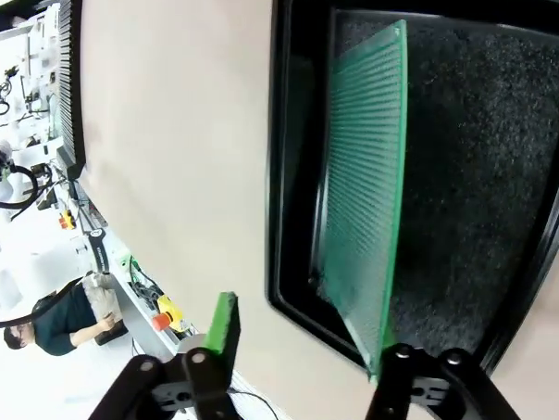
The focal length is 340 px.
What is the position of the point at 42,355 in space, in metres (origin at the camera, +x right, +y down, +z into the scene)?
(-2.350, 1.414, 2.463)

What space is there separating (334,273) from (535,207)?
10.5 cm

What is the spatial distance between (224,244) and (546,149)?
0.248 meters

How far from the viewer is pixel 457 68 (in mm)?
109

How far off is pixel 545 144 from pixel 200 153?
0.813 feet

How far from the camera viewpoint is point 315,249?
197 mm

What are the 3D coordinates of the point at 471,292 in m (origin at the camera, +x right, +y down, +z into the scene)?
(0.083, 0.036, 0.125)

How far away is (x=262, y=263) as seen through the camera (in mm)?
252

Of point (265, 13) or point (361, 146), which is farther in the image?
point (265, 13)

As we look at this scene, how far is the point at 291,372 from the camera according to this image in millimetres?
269

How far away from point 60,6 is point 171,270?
2.261 feet

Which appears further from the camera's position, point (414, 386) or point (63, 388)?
point (63, 388)

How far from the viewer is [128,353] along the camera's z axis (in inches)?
107.76

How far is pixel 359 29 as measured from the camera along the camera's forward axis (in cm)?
13.6

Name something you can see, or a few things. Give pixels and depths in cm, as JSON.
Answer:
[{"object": "PCB", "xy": [365, 198], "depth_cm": 12.9}]

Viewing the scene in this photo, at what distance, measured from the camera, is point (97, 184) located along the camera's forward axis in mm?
607

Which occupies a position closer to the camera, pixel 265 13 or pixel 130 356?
pixel 265 13

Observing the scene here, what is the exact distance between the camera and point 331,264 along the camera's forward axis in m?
0.179
